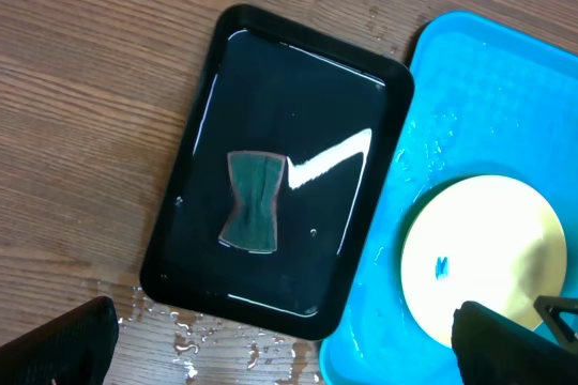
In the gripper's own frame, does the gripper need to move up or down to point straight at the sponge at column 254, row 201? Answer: Move down.
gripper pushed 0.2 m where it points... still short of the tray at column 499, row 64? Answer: yes
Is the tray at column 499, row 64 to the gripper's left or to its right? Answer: I'd say right.
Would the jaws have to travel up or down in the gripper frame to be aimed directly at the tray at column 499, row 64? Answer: The gripper should go up.
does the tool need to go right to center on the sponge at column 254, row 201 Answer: no
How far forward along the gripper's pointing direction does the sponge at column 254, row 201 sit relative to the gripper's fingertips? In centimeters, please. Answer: 21.3 cm.
